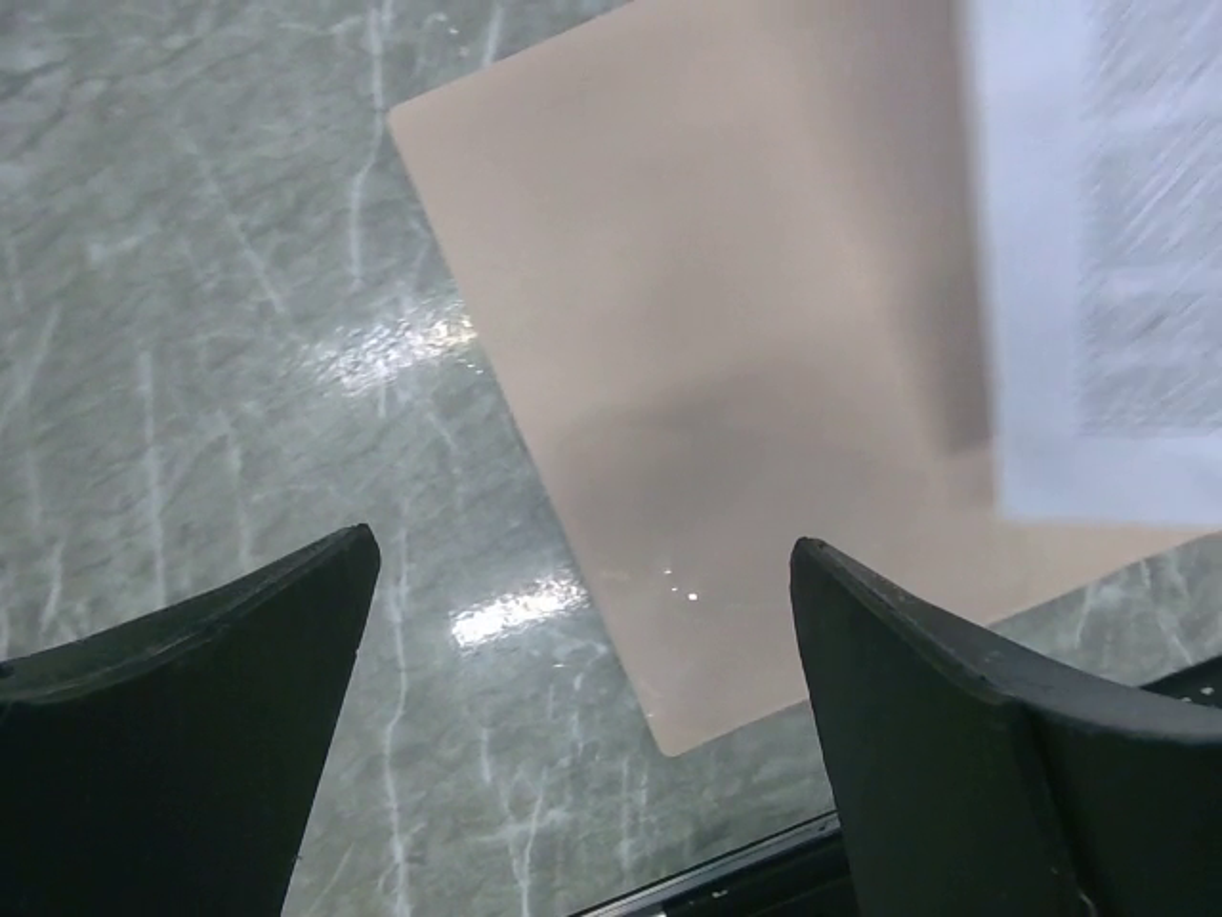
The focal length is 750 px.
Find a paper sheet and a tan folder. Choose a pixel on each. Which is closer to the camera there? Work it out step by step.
Paper sheet: at (1104, 199), depth ≈ 20.3 cm
Tan folder: at (697, 205), depth ≈ 31.2 cm
Depths: 20.3 < 31.2
Closer: paper sheet
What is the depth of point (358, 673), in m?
0.334
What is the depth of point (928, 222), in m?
0.316
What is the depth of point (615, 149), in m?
0.308
